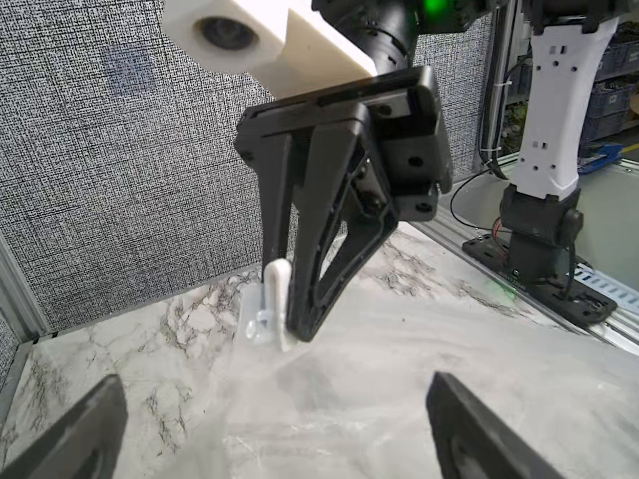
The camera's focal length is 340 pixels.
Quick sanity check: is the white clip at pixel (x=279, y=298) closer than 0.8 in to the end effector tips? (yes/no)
no

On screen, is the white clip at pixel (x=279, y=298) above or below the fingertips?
above

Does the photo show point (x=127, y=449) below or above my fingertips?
below

